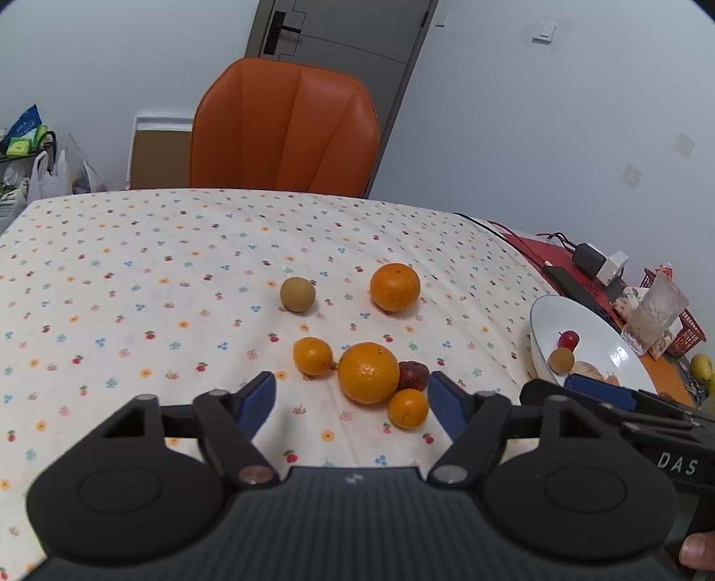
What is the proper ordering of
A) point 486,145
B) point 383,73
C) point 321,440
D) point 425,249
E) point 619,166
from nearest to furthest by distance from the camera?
1. point 321,440
2. point 425,249
3. point 619,166
4. point 486,145
5. point 383,73

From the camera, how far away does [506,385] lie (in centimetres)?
25.0

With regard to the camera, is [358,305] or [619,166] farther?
[619,166]

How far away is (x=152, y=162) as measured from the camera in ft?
4.330

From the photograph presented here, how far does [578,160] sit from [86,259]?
3.817 ft

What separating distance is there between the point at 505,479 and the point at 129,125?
6.249 ft

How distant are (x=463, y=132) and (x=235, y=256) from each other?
1320 millimetres

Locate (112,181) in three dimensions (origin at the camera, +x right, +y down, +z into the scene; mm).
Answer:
(-1316, -636, 1377)

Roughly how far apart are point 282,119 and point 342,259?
2.176ft

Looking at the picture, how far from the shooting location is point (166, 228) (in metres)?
0.291

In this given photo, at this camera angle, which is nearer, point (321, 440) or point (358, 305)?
point (321, 440)

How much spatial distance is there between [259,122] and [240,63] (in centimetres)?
18.6

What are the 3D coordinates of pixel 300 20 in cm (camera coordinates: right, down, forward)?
(-25.9, -136.7, 119.2)

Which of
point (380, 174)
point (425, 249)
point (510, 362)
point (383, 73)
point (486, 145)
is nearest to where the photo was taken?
point (510, 362)

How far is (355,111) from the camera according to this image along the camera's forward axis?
0.781 meters

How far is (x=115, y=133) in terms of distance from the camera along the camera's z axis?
1.224 meters

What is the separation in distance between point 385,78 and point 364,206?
5.119 feet

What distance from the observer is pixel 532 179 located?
968 millimetres

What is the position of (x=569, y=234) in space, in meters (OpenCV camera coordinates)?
(0.668, -0.198, 0.860)

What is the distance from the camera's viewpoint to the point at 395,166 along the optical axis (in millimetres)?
1764

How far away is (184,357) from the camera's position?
194 millimetres

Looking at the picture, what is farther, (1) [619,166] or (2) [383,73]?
(2) [383,73]

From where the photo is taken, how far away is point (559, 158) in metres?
0.858
